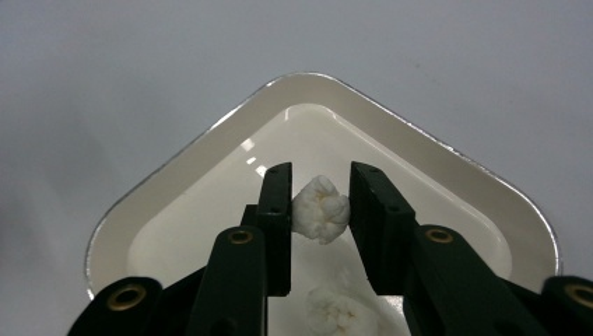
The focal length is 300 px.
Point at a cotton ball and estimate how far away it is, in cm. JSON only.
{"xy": [319, 206], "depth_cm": 9.3}
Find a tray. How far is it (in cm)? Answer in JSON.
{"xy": [308, 122], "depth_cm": 17.1}
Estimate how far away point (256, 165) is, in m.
0.162
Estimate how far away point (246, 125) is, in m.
0.167
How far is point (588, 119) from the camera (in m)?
0.146
